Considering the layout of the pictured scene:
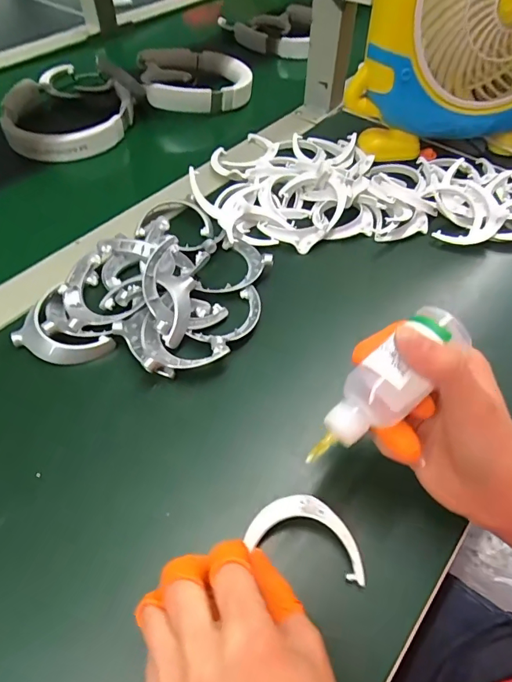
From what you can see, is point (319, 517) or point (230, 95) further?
point (230, 95)

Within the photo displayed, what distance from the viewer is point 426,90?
45.6 centimetres

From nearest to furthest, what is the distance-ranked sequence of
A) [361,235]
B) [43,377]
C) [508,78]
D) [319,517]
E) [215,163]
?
[319,517]
[43,377]
[361,235]
[215,163]
[508,78]

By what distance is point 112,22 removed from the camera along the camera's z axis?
0.759m

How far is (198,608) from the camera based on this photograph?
0.648 feet

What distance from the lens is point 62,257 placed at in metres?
0.414

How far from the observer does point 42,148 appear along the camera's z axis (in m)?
0.503

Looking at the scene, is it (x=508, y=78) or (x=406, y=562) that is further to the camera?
(x=508, y=78)

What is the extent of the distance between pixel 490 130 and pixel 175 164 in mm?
389

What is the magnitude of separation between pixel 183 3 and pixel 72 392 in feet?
2.749

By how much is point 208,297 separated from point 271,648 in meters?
0.250

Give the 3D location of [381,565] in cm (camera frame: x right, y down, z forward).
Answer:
(7.5, 13.4, 27.2)

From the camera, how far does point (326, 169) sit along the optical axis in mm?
423

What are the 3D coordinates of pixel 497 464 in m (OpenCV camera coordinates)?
(0.119, 0.061, 0.225)

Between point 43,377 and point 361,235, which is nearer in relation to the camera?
point 43,377

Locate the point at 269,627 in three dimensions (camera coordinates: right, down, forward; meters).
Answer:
(0.006, 0.117, 0.187)

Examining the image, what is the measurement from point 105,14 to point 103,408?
0.730 meters

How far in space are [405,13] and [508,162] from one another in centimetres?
22.8

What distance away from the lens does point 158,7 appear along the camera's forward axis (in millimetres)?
817

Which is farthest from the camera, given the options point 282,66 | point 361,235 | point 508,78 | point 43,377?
point 282,66

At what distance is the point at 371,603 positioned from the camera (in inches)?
10.27

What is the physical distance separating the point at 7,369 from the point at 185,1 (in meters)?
0.828

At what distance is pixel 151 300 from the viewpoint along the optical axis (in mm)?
348
